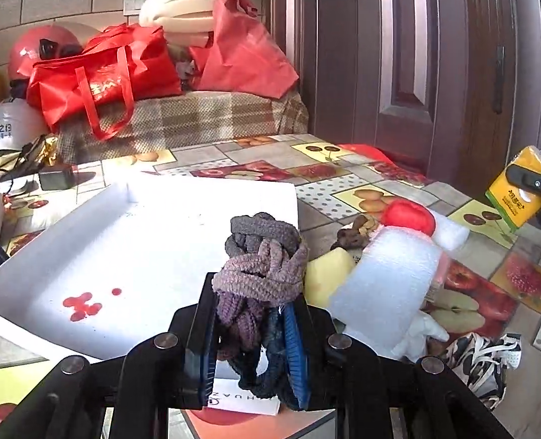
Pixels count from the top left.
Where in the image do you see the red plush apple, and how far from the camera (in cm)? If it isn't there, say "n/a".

(408, 218), 32.6 cm

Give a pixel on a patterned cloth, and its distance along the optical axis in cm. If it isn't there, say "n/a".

(480, 356), 15.8 cm

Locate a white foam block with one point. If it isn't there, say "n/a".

(385, 289)

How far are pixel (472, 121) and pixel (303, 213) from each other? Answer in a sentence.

That's roughly 45.9 cm.

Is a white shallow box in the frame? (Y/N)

Y

